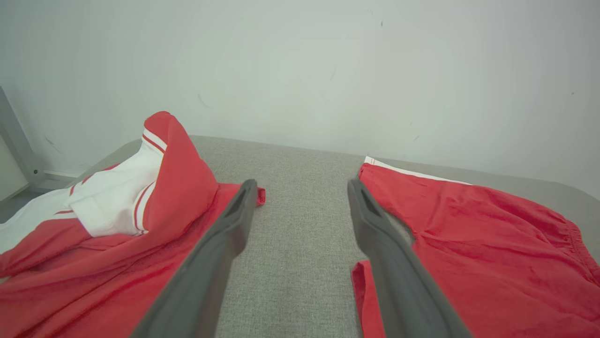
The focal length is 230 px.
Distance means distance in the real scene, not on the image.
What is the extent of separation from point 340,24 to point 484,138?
19.50 inches

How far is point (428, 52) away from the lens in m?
0.511

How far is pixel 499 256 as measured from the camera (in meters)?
0.244

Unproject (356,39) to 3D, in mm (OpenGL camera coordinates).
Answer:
(127, 268, -497)

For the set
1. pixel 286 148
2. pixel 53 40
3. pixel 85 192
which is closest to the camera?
pixel 85 192

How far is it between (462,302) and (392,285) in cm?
21.0

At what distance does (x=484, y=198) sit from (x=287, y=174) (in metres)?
0.285

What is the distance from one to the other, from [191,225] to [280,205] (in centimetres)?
10.0

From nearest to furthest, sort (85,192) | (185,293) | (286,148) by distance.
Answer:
(185,293) < (85,192) < (286,148)

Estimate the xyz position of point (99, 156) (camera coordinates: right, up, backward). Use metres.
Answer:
(-0.561, 0.017, -0.635)

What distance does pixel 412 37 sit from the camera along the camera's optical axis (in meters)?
0.496

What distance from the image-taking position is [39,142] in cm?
61.4

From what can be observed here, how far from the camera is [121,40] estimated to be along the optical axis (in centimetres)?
49.4

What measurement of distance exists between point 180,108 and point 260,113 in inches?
7.86

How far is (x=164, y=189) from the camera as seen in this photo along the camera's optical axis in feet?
0.656

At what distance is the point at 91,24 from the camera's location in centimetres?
47.7

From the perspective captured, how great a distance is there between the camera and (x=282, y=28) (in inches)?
19.16

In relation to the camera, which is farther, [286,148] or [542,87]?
[542,87]

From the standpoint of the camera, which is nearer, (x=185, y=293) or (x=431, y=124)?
(x=185, y=293)

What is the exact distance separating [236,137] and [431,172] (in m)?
0.459

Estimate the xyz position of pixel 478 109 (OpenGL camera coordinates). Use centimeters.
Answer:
(46.3, 13.5, -57.5)

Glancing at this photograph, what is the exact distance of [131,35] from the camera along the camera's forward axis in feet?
1.608

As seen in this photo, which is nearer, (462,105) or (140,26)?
(140,26)
